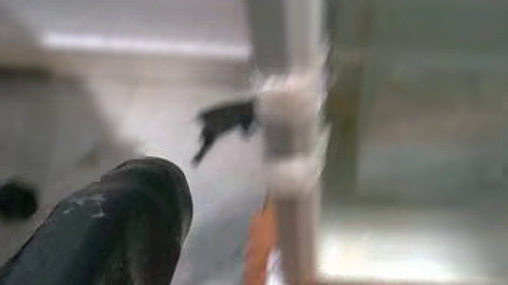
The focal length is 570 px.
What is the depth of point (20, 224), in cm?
82.7
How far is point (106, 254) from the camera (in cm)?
6.6
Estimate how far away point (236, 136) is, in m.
0.90
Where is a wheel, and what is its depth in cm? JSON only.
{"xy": [14, 201], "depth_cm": 80.1}
